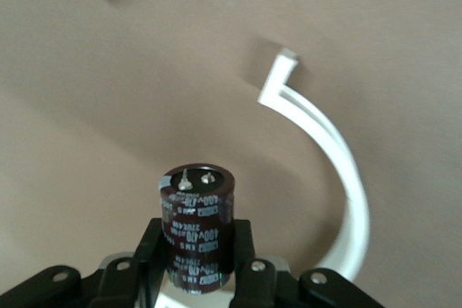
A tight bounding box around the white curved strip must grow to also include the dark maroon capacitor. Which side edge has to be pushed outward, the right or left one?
left
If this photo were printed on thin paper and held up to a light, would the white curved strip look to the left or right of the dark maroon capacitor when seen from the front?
right
